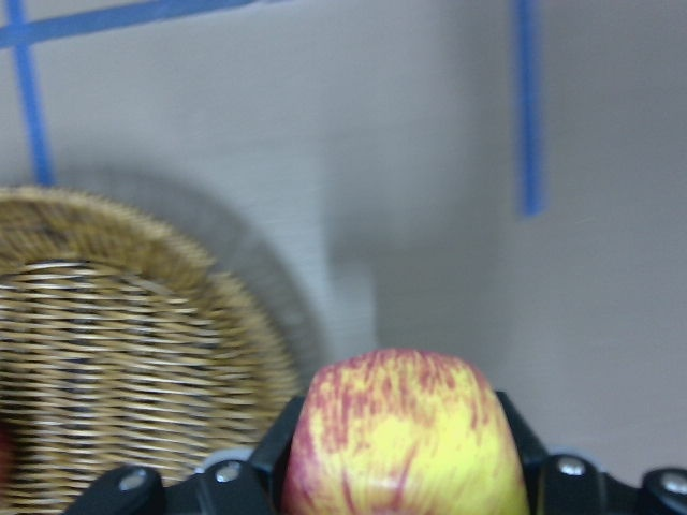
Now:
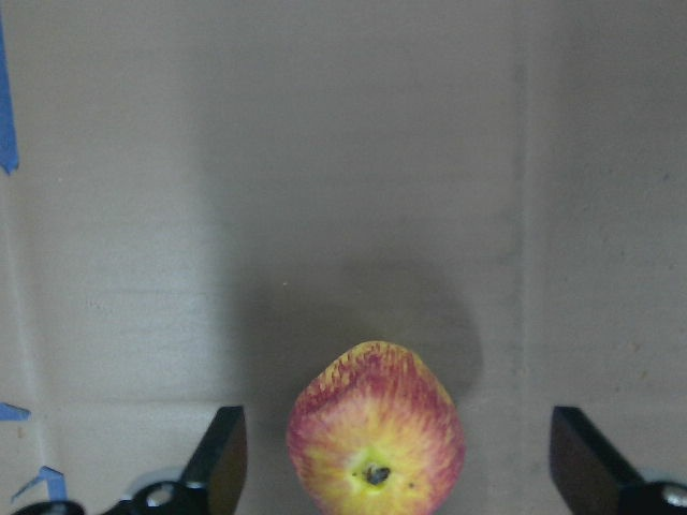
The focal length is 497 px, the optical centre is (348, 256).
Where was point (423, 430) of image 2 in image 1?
out of view
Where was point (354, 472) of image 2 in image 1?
out of view
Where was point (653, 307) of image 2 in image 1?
out of view
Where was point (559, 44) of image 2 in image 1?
out of view
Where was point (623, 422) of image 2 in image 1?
out of view
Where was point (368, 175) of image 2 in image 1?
out of view
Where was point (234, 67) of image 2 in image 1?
out of view
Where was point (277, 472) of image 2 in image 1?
out of view
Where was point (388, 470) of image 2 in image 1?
out of view
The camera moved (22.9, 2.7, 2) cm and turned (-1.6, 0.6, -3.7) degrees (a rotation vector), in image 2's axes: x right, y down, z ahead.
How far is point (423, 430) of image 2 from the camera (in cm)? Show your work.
Same point in image 1: out of view, so can't triangulate
Depth by eye ≈ 17.4 cm
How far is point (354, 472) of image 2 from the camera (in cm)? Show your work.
Same point in image 1: out of view, so can't triangulate
Depth by eye ≈ 17.4 cm
